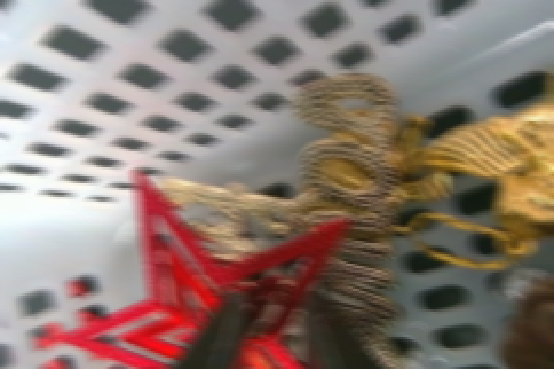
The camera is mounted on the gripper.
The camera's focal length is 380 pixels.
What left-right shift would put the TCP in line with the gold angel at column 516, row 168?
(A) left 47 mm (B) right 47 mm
B
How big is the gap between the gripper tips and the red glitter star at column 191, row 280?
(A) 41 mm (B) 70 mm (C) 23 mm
C
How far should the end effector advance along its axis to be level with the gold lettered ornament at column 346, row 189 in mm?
7 mm.
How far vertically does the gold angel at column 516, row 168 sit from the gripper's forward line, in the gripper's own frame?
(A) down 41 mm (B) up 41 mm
B
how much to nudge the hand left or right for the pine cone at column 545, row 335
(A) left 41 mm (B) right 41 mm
B
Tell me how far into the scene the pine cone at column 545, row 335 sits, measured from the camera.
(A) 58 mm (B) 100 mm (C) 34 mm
A
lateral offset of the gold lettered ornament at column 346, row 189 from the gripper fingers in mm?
Right 16 mm.
